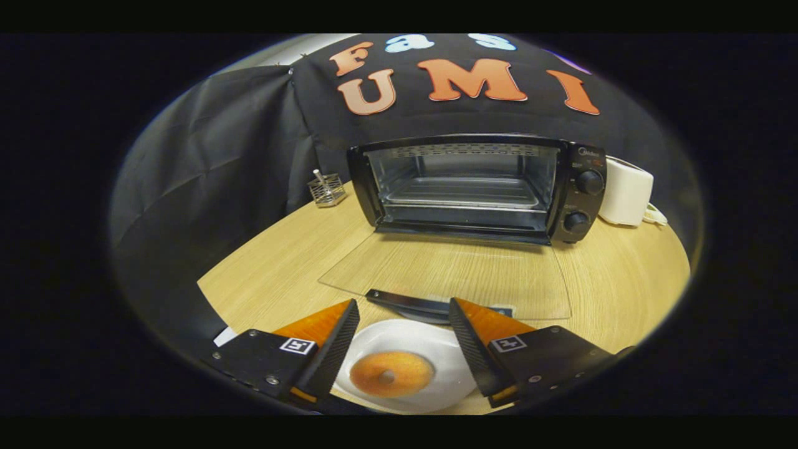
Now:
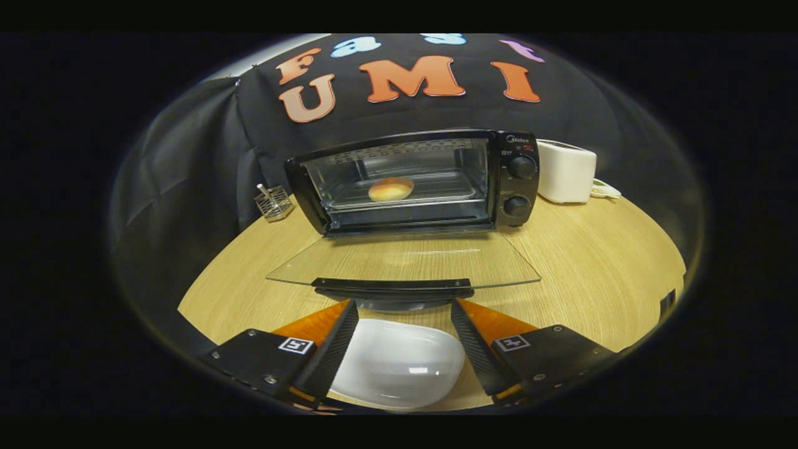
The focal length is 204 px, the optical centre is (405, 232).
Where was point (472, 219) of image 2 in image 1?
[529, 230]
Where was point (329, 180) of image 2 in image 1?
[389, 173]
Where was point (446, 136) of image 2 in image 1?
[514, 141]
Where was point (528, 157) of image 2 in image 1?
[597, 172]
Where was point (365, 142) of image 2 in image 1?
[431, 138]
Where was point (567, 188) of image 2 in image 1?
[624, 209]
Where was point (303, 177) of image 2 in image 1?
[364, 167]
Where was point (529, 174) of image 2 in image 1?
[596, 190]
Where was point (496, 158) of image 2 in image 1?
[566, 170]
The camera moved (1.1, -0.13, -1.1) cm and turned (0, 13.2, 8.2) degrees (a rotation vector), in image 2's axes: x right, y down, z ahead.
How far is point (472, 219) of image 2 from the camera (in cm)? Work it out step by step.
Match in image 1: (529, 230)
Lens distortion: too large to triangulate
Depth by eye: about 30.6 cm
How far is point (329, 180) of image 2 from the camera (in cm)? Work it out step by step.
Match in image 1: (389, 173)
Lens distortion: too large to triangulate
Depth by eye: about 36.6 cm
